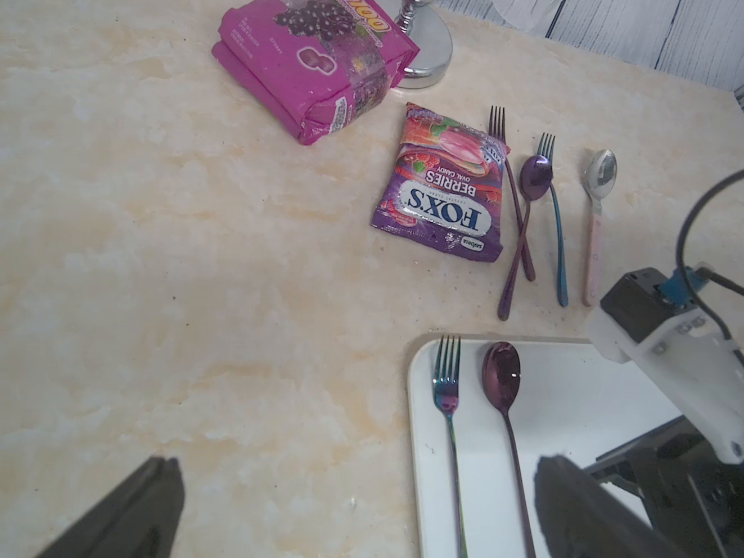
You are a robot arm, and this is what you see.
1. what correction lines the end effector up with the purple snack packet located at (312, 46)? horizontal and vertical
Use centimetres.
left by 2.6; up by 8.4
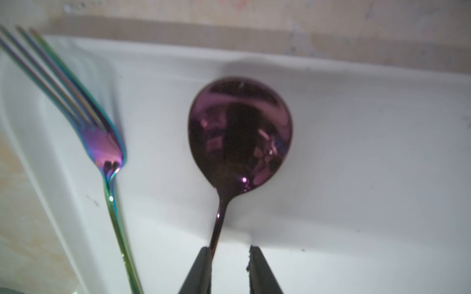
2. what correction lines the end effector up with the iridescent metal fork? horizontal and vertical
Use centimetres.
left by 7.3; up by 8.0
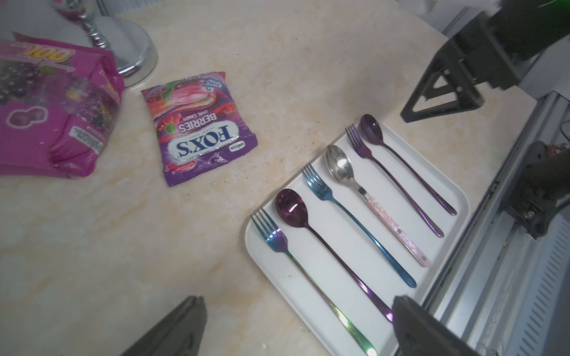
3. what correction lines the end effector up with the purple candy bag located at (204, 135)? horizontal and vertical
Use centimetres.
left by 11.4; up by 2.2
